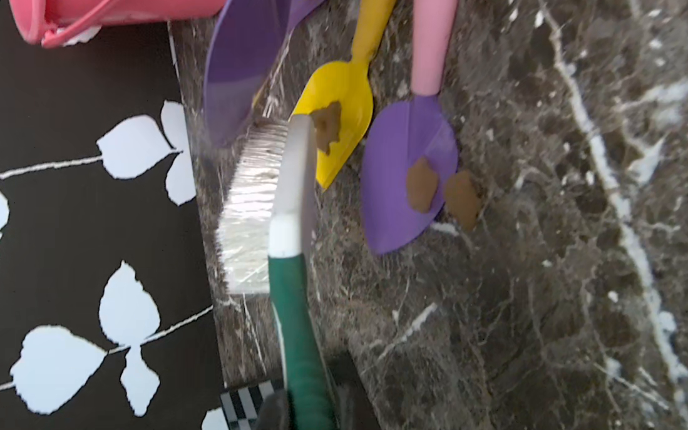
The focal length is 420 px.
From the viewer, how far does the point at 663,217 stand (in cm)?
19.8

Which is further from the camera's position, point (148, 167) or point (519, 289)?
point (148, 167)

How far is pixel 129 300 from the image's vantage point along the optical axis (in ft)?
1.832

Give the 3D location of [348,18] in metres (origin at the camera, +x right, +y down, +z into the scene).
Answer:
(0.002, -0.136, 0.299)

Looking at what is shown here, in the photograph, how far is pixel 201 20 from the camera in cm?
45.7

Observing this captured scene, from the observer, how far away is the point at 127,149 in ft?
1.768

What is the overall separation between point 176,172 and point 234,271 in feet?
1.666

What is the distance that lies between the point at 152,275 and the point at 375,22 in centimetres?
46.8

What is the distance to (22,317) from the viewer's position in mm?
477

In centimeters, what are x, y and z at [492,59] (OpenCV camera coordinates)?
(8.0, -8.1, 23.2)

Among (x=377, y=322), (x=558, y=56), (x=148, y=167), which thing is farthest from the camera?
(x=148, y=167)

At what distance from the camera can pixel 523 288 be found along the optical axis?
0.829 feet

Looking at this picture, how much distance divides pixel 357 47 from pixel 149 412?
0.554 metres

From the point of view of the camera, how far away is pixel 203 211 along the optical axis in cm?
55.9

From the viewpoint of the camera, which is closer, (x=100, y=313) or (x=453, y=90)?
(x=453, y=90)

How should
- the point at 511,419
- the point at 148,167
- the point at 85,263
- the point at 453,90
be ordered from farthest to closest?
the point at 148,167, the point at 85,263, the point at 511,419, the point at 453,90

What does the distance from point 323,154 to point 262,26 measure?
0.218m

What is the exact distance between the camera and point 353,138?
310 millimetres

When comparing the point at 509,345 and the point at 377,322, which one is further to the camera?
the point at 377,322

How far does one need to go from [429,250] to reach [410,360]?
0.286 feet

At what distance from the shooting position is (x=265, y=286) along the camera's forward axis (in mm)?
128

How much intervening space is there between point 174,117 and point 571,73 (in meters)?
0.516

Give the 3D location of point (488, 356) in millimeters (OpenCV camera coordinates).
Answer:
(88, 80, 281)
